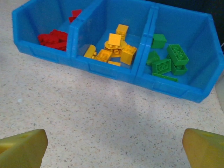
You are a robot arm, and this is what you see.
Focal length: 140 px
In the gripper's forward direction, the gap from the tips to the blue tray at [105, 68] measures 22.4 centimetres.
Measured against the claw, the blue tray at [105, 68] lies left.
